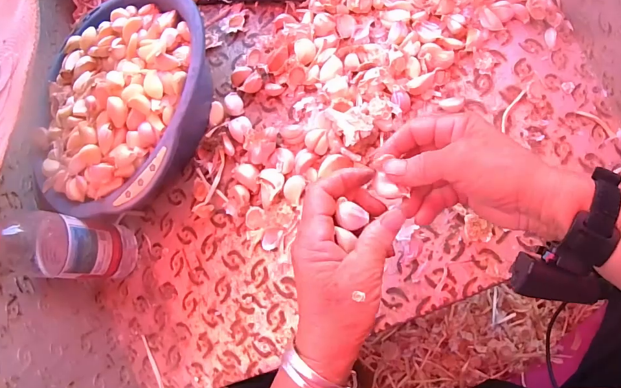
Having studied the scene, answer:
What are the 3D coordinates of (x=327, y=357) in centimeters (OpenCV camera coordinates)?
(0.8, 10.2, 23.7)

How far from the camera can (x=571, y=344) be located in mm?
546

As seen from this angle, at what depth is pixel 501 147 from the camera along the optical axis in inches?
9.11

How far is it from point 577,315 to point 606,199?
1.720 feet

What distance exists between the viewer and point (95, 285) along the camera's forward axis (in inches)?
18.14

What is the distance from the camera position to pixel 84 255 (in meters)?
0.369

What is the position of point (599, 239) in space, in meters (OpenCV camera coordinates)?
(0.182, 0.025, 0.205)

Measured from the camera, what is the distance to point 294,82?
1.415 feet

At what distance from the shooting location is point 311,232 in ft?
0.828

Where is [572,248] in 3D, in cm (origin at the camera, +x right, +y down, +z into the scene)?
(17.1, 3.3, 22.0)

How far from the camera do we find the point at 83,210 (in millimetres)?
380

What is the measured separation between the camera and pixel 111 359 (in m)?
0.431

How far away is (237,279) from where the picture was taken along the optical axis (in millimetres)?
422

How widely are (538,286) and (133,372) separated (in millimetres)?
477
